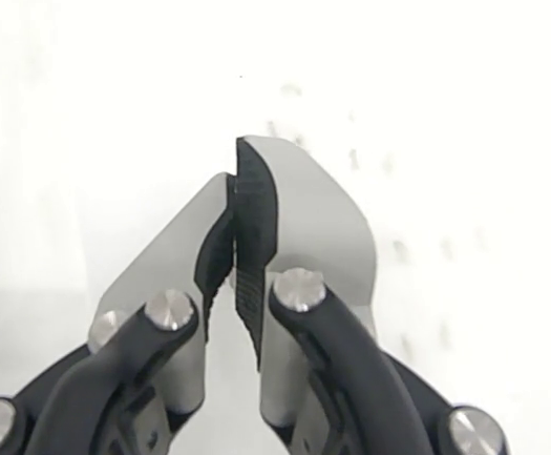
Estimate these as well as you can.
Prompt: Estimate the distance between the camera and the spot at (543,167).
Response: About 18.9 centimeters.

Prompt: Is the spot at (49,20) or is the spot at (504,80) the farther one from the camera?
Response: The spot at (504,80).

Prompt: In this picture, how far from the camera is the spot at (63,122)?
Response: About 15.6 centimeters.

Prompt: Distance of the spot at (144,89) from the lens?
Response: About 16.3 centimeters.

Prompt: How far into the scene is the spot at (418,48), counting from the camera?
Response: About 18.5 centimeters.

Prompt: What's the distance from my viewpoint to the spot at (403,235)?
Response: About 17.3 centimeters.

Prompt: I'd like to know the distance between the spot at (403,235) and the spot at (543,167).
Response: About 6.0 centimeters.

